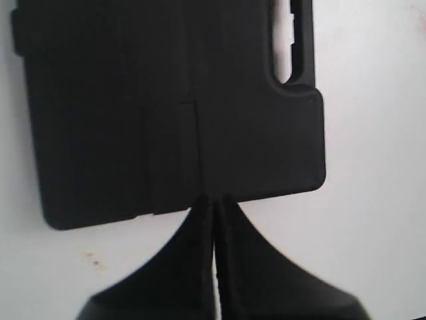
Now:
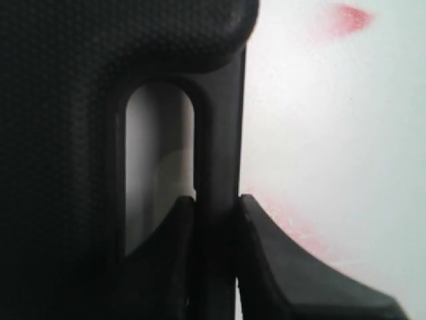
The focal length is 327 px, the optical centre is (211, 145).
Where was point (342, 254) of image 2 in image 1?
out of view
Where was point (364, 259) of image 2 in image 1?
out of view
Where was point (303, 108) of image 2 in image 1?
out of view
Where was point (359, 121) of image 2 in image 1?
out of view
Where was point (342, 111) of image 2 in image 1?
out of view
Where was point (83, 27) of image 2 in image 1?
out of view
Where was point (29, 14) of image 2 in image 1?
out of view
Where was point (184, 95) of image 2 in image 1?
out of view
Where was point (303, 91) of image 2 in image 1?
out of view
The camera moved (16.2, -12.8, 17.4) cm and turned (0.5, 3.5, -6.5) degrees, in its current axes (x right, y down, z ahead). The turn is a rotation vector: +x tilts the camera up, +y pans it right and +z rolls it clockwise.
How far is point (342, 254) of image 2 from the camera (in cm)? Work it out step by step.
Same point in image 1: out of view, so can't triangulate
Estimated depth ≈ 16.4 cm
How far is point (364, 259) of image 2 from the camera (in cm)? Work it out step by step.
Same point in image 1: out of view, so can't triangulate
Estimated depth ≈ 16.7 cm
